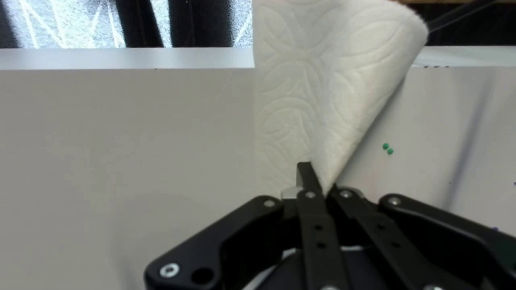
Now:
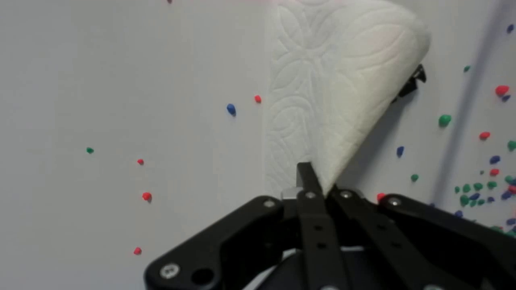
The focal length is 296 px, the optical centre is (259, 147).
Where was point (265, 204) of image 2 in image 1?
on the gripper
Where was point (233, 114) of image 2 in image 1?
hidden
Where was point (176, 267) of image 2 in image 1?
on the gripper
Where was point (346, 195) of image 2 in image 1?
on the gripper
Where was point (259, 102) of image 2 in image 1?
hidden
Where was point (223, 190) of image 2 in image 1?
out of view
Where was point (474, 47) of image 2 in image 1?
out of view
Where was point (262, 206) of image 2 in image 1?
on the gripper
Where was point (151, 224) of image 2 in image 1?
out of view
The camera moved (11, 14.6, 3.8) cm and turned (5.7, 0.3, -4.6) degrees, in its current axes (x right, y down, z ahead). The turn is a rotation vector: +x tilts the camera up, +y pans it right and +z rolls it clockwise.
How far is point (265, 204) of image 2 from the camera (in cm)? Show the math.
In image 1: it moves with the camera, so can't triangulate
Depth: about 11.8 cm
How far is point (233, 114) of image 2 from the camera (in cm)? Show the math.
In image 1: hidden, so can't triangulate
Depth: about 19.5 cm
